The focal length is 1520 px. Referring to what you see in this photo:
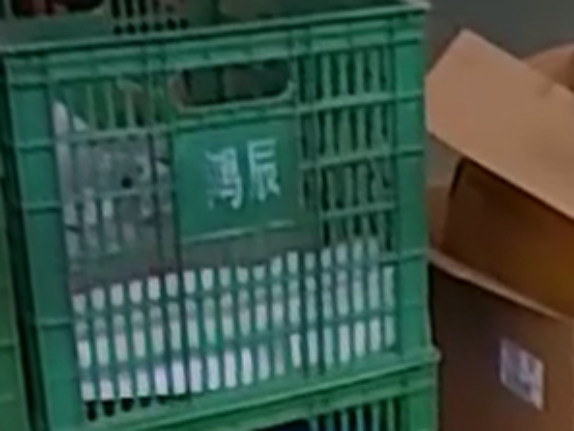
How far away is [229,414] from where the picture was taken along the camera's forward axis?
1.646m

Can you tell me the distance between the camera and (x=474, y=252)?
185.1 cm

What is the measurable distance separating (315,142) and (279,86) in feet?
0.253

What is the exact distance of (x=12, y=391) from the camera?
1531 mm

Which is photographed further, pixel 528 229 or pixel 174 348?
pixel 528 229

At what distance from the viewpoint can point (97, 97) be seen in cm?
151.7

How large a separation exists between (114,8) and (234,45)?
0.656 m

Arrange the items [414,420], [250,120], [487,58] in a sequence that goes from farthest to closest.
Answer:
[487,58] → [414,420] → [250,120]

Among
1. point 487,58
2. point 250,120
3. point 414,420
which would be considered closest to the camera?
point 250,120

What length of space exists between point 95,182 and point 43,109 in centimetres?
14.6

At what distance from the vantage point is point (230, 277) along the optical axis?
1.635m

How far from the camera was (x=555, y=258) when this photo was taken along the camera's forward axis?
70.57 inches

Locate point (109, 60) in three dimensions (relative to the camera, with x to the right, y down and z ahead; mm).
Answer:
(-166, -145, 1459)

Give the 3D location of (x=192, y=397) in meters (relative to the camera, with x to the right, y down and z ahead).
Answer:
(-0.100, 0.193, 1.625)

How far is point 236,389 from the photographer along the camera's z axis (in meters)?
1.652

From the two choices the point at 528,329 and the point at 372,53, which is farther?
the point at 528,329

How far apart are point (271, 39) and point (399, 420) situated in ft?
1.524

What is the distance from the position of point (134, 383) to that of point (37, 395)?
4.23 inches

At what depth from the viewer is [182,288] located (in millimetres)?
1609

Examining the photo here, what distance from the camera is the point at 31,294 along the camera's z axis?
151.5 cm

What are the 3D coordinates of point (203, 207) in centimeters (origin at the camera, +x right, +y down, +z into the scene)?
(-8.5, -0.8, 158.0)

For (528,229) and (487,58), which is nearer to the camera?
(528,229)

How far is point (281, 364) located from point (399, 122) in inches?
11.58
